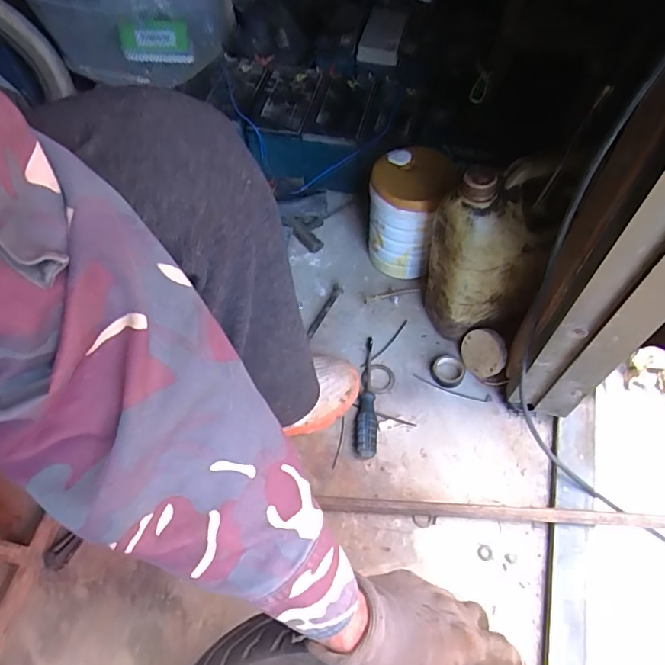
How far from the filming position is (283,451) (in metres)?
0.33

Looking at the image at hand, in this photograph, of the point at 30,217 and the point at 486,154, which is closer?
the point at 30,217

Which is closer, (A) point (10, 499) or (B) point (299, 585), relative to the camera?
(B) point (299, 585)

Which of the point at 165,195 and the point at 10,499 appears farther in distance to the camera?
the point at 10,499

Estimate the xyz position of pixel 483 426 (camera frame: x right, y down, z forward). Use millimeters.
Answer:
(213, 132, 705)

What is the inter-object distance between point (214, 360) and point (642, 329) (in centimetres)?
39.6

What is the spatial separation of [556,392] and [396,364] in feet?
0.75

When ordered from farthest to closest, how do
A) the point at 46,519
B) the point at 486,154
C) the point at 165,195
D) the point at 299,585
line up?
1. the point at 486,154
2. the point at 46,519
3. the point at 299,585
4. the point at 165,195

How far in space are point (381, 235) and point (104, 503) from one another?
60.0cm

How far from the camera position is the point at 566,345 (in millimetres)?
545

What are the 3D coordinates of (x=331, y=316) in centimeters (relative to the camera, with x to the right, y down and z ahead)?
(-0.2, -2.6, 81.1)

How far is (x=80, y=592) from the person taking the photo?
61.9 cm

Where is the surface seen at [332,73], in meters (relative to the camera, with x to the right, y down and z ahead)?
(0.001, -0.472, 0.915)

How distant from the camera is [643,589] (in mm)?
587

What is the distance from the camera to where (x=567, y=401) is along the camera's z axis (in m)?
0.64

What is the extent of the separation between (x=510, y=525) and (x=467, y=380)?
0.666 ft

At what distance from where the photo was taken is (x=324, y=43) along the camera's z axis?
3.057 feet

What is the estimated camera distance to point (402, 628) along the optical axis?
1.148 feet

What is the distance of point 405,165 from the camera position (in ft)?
2.39

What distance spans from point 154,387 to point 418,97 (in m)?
0.75

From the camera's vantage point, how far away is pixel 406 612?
362 mm

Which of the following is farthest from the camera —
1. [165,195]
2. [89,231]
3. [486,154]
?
[486,154]

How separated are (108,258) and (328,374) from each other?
476mm
